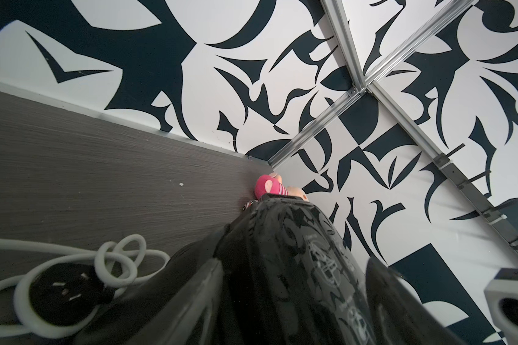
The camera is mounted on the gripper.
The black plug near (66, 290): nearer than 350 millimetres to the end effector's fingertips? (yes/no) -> Yes
